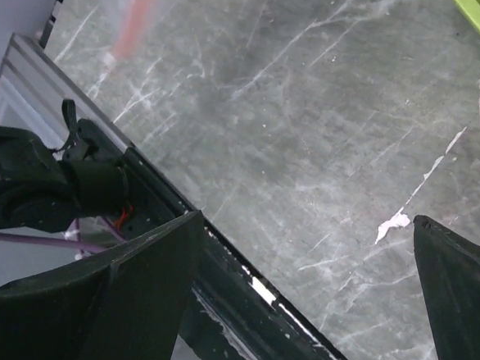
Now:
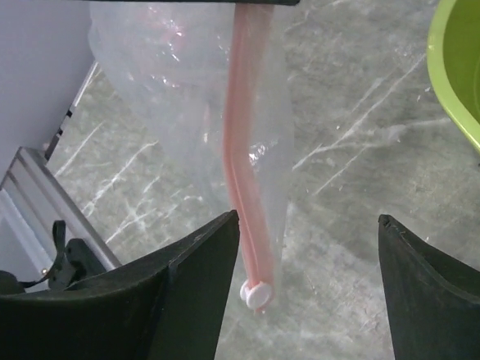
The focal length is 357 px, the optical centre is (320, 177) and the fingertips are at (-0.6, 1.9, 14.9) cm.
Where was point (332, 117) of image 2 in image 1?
out of view
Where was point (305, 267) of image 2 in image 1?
[300, 132]
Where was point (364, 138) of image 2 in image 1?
[356, 13]
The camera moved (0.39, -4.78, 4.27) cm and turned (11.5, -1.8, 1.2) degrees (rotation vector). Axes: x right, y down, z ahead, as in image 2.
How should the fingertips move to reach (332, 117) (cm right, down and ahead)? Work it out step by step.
In image 1: out of view, so can't triangulate
Estimated depth ≈ 29.6 cm
Right of the camera = (x - centre x) * depth / focal length = (332 - 320) * 29.6 / 357 = 1.0 cm
Down from the camera = (y - centre y) * depth / focal length = (117 - 177) * 29.6 / 357 = -5.0 cm
Offset = (right, down, depth) - fingertips = (1.0, -5.0, 29.6) - (-0.6, 1.9, 14.9) = (1.6, -6.9, 14.7) cm
Between the fingers? no
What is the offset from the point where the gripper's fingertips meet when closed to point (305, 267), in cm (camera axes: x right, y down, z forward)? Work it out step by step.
In image 1: (300, 132)
Lens distortion: small
Without the rotation = (300, 132) rotated by (-11.5, 1.8, -1.2) degrees = (311, 204)
Parallax in y = 204 - 267 = -63 px
Pixels from centre = 204 - 177 = 27 px
Depth = (focal length * move down - pixels from centre * move ahead) / parallax = (357 * (-4.78) - 27 * 4.27) / (-63) = (-1706.46 - 115.29) / (-63) = -1821.75 / (-63) = 28.9 cm
Right of the camera = (x - centre x) * depth / focal length = (305 - 320) * 28.9 / 357 = -1.2 cm
Down from the camera = (y - centre y) * depth / focal length = (267 - 177) * 28.9 / 357 = 7.3 cm
Offset = (right, down, depth) - fingertips = (-1.2, 7.3, 28.9) - (-0.6, 1.9, 14.9) = (-0.6, 5.4, 14.0) cm
Between the fingers? no
